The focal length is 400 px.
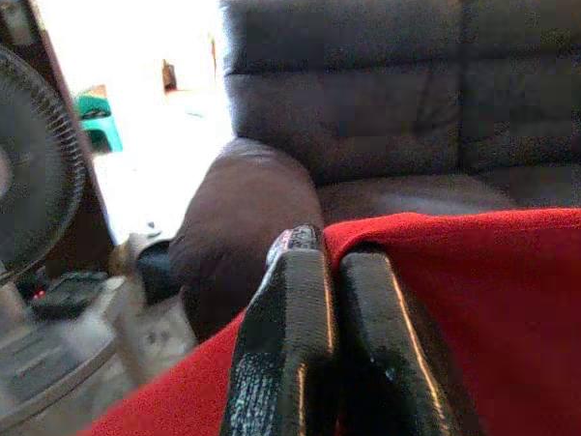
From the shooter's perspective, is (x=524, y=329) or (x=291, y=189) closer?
(x=524, y=329)

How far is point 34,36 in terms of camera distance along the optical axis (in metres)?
1.075

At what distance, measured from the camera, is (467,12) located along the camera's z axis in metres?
1.032

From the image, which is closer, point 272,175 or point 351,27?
point 272,175

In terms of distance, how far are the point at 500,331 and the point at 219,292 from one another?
1.865ft

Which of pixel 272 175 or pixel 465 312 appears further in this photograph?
pixel 272 175

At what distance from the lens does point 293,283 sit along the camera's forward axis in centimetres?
6.6

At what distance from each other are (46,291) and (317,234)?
92.5 cm

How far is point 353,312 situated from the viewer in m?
0.062

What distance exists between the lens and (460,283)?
0.288ft

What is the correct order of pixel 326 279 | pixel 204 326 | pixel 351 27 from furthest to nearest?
pixel 351 27 → pixel 204 326 → pixel 326 279

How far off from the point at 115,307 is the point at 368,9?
3.106 ft

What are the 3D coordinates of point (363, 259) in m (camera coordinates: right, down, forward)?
(0.014, 0.008, 0.074)

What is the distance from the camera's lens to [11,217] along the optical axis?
1.860 ft

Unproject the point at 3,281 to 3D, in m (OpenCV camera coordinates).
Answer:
(-0.417, 0.093, 0.576)

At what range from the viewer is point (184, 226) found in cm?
67.3

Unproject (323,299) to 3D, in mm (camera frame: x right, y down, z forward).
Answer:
(5, 13, 63)

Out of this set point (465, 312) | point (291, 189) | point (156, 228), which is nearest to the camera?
point (465, 312)

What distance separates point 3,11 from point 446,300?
136.5 cm

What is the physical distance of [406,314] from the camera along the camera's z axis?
6.1cm

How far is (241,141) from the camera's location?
3.513 feet

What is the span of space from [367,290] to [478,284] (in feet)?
0.123

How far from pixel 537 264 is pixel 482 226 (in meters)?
0.016
